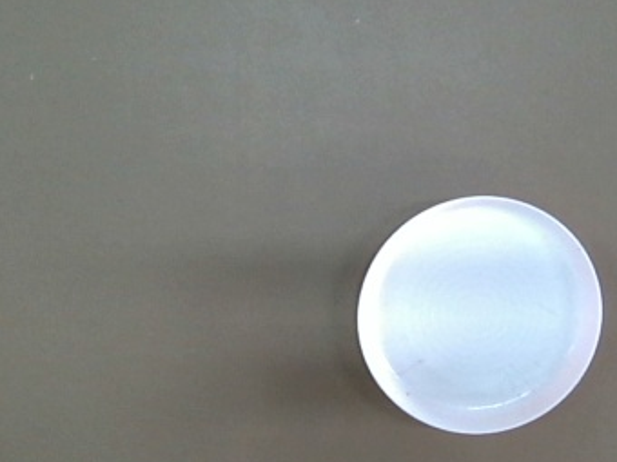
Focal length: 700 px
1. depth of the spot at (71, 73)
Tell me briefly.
Its depth is about 53.8 cm.
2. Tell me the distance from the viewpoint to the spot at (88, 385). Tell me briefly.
Maybe 56.5 cm.
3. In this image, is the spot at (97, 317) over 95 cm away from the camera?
No
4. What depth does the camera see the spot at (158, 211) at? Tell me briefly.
54.5 cm from the camera.
